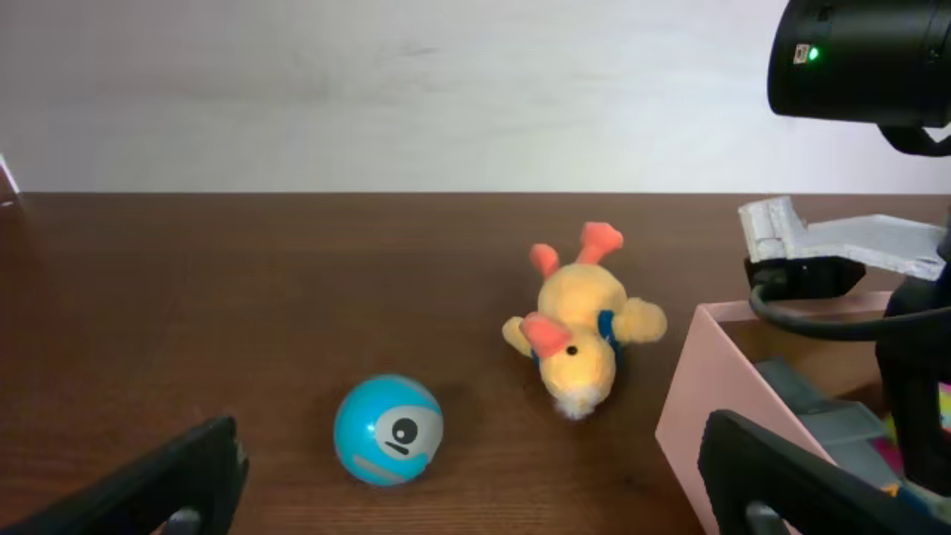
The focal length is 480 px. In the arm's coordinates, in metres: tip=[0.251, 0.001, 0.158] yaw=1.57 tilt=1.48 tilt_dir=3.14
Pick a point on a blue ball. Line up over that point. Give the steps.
Blue ball: at (388, 425)
Going straight down, the gripper lands: below the image
Gap right in the image ≈ -0.041 m
Gap up in the image ≈ 0.101 m
Image right, in the arm's axes = (cos(yaw), sin(yaw)) = (cos(1.57), sin(1.57)) = (0.001, 1.000)
Image up, in the arm's axes = (-sin(yaw), cos(yaw)) = (-1.000, 0.001)
Move = gap right × image right + gap up × image up = -0.041 × (0.001, 1.000) + 0.101 × (-1.000, 0.001) = (-0.101, -0.041) m
Target = tip + move = (0.251, 0.001) + (-0.101, -0.041) = (0.150, -0.040) m
Length of the move = √((-0.101)² + (-0.041)²) = 0.109 m
Lined up to begin with (within 0.02 m)? 0.109 ≥ 0.02, so no
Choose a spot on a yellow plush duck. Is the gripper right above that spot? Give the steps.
Yellow plush duck: at (589, 320)
Going straight down, the gripper lands: below the image
Gap right in the image ≈ 0.079 m
Gap up in the image ≈ 0.197 m
Image right, in the arm's axes = (cos(yaw), sin(yaw)) = (cos(1.57), sin(1.57)) = (0.001, 1.000)
Image up, in the arm's axes = (-sin(yaw), cos(yaw)) = (-1.000, 0.001)
Move = gap right × image right + gap up × image up = 0.079 × (0.001, 1.000) + 0.197 × (-1.000, 0.001) = (-0.197, 0.079) m
Target = tip + move = (0.251, 0.001) + (-0.197, 0.079) = (0.054, 0.080) m
Length of the move = √((-0.197)² + 0.079²) = 0.212 m
Lined up (within 0.02 m)? 0.212 ≥ 0.02, so no
